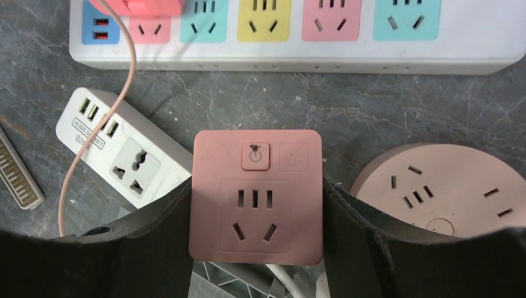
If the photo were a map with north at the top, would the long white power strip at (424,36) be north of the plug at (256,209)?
Yes
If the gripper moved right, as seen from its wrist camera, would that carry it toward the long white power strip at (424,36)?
Yes
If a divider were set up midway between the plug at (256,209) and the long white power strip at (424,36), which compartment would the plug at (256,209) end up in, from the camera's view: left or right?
Left
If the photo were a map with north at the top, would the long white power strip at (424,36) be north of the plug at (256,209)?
Yes
